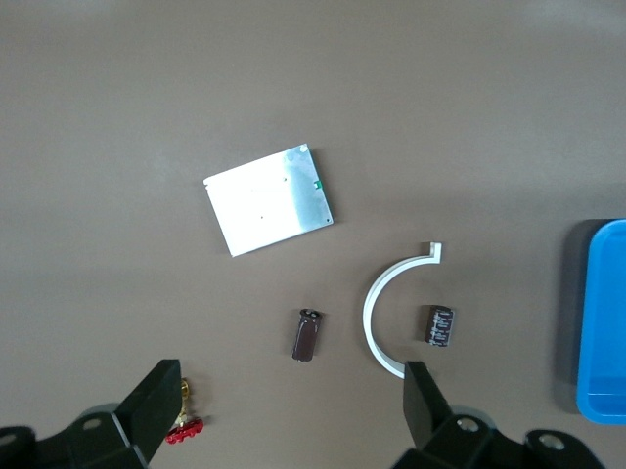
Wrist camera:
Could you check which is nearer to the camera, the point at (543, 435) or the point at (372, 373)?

The point at (543, 435), I think.

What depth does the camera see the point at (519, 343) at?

About 502 millimeters from the camera.

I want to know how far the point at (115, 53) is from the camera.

471 millimeters, roughly.

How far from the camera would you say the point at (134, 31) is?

It's 467 millimeters away.

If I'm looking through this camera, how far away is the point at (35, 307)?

That's 520 millimeters.

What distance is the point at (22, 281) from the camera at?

The point at (22, 281) sits about 515 millimeters away.

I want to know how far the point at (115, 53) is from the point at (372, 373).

Around 532 millimeters.

